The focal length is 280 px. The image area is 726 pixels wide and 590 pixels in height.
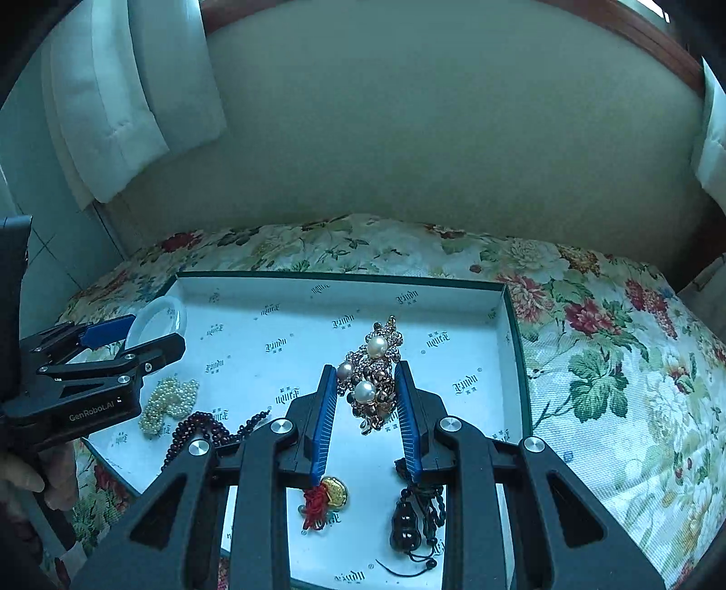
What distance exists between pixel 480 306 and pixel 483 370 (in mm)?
52

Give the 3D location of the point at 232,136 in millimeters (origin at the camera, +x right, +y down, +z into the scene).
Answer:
(-214, -268, 349)

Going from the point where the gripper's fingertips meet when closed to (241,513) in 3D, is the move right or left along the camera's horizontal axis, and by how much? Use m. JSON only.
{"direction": "left", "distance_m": 0.028}

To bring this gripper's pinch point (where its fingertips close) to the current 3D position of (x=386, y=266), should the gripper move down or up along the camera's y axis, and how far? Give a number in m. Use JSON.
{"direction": "up", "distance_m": 0.074}

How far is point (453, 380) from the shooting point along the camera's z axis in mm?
182

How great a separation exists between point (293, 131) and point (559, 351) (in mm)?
422

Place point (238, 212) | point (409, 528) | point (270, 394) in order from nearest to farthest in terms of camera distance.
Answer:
point (409, 528)
point (270, 394)
point (238, 212)

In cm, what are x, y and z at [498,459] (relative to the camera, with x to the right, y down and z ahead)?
(3.8, 4.5, 6.5)

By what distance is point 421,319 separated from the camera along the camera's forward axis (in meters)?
0.221

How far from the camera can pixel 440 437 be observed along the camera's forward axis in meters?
0.072

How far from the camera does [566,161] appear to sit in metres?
0.284

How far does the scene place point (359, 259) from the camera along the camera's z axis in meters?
0.288

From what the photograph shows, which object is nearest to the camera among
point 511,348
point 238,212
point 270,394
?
point 511,348

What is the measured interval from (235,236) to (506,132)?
426 millimetres

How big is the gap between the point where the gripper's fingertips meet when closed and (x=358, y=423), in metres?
0.057

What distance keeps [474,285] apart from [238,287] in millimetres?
210

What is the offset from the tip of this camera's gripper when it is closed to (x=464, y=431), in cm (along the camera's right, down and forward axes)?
(2.7, 0.0, -5.8)

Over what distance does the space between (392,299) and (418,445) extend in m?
0.158

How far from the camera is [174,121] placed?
244 mm

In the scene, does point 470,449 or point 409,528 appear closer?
point 470,449

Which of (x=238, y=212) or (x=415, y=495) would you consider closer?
(x=415, y=495)

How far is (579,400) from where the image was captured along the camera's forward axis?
0.154 meters

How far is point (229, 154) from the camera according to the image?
1.220ft

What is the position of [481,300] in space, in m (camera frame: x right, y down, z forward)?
(0.089, -0.003, 0.204)

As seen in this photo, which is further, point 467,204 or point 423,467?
point 467,204

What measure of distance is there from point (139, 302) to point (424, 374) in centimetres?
38.7

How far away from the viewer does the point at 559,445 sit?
135 mm
